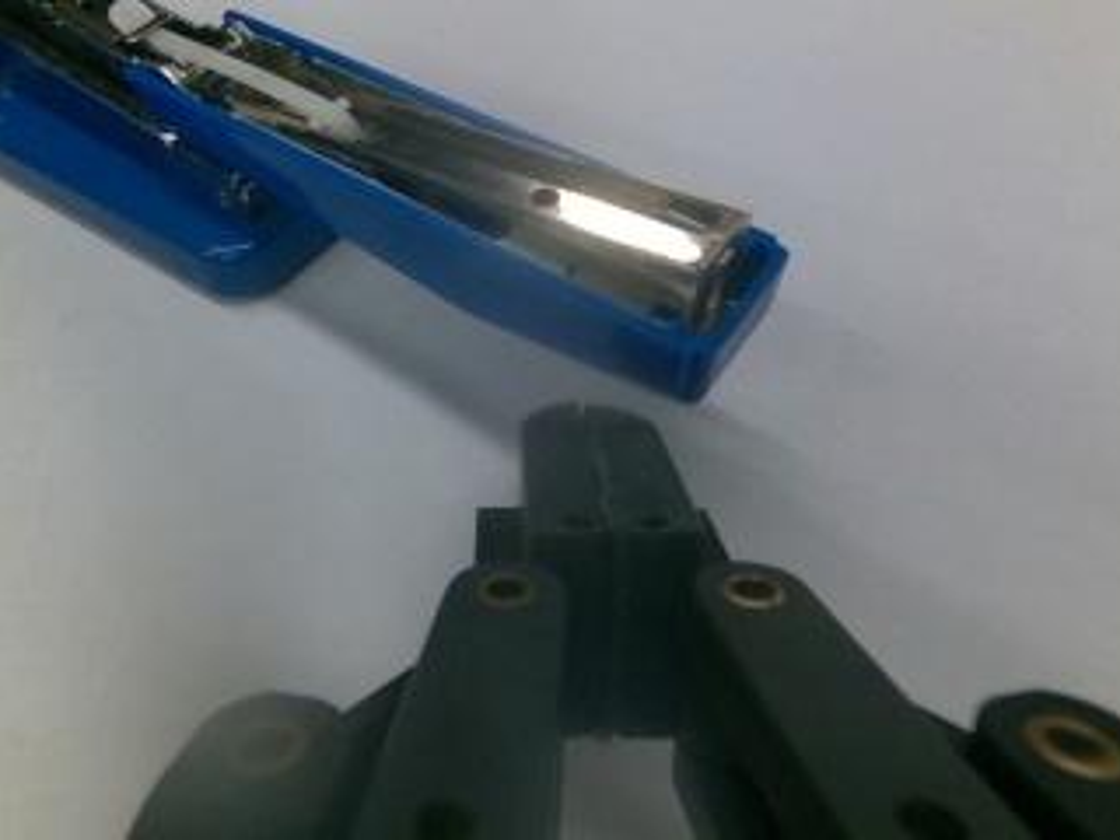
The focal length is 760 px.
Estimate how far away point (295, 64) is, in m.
0.132
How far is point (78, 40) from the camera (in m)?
0.145
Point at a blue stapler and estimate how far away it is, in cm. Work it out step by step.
Position in the image: (232, 148)
Edge pixels: (225, 295), (322, 51)
Size in the image = √((322 - 225)² + (295 - 51)²) = 263 px
Actual size ≈ 4.7 cm
Distance from the camera = focal length × actual size / size in the image = 760 × 4.7 / 263 = 13.6 cm
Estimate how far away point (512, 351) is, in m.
0.137
